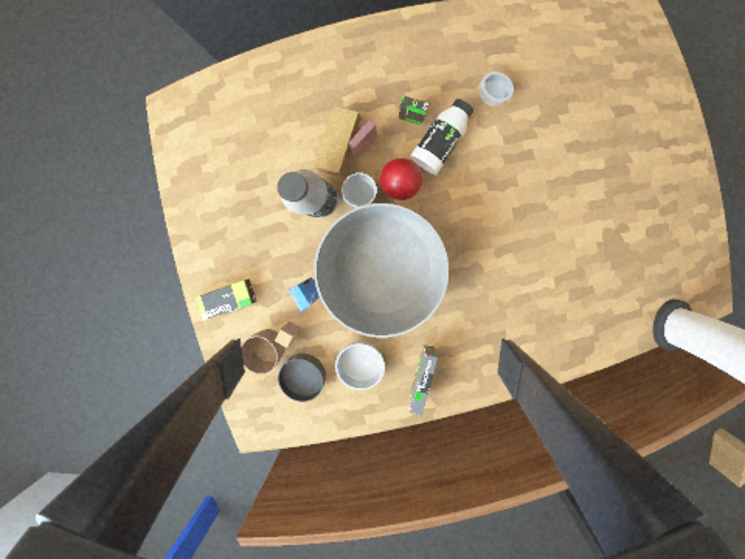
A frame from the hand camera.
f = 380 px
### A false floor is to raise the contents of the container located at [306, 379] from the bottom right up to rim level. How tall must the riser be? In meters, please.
0.02m

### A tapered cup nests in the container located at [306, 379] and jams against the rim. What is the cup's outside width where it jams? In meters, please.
0.07m

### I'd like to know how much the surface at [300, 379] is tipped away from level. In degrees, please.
0°

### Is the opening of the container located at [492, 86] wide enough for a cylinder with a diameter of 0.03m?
Yes

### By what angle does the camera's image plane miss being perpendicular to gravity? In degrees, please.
7°

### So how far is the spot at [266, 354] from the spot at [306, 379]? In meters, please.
0.07m

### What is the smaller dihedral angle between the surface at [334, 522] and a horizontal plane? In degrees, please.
90°

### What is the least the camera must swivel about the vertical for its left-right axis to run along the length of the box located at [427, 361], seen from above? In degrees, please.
78°

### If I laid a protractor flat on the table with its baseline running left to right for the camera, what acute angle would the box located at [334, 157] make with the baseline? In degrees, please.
73°

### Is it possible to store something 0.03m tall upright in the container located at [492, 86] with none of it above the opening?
No

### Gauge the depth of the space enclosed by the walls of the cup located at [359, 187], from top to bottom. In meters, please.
0.04m

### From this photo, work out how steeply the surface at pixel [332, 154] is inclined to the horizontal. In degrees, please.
0°

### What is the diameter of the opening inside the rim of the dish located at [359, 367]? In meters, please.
0.07m

